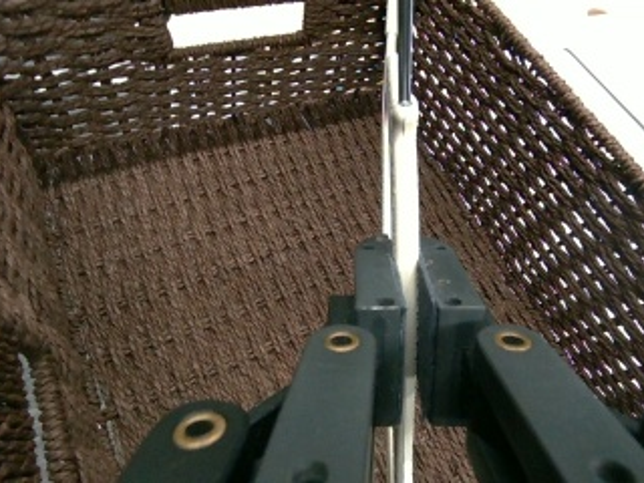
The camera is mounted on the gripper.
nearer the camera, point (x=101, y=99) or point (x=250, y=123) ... Point (x=101, y=99)
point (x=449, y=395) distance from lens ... 80 mm
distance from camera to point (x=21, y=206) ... 207 mm
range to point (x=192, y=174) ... 285 mm
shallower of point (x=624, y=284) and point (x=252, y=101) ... Point (x=624, y=284)
